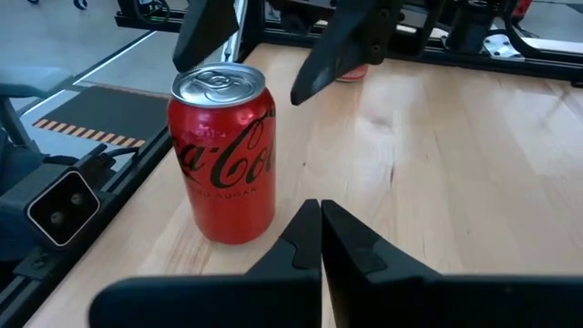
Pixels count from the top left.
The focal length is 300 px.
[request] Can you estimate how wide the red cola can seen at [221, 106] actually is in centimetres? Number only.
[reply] 6
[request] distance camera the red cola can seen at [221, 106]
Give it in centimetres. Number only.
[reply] 15
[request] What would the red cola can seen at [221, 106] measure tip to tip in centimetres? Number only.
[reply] 12
